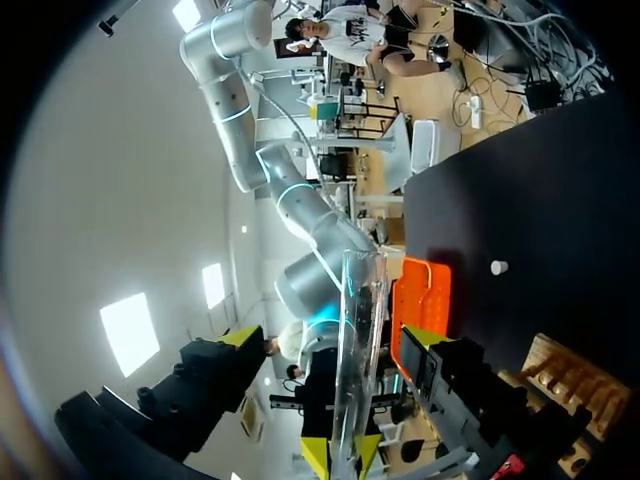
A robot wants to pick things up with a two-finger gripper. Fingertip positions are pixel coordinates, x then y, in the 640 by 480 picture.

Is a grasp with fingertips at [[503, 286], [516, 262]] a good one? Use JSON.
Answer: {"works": false, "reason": "slips"}

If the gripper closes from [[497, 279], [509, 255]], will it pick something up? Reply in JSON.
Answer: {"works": true}

